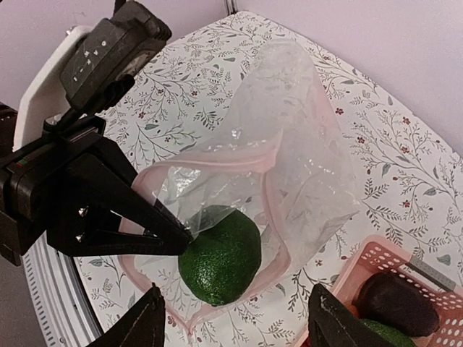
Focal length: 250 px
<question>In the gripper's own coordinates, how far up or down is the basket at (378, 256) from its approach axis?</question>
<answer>down: 0.117 m</answer>
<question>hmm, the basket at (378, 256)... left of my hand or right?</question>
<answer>right</answer>
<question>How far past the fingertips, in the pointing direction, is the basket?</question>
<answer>0.125 m</answer>
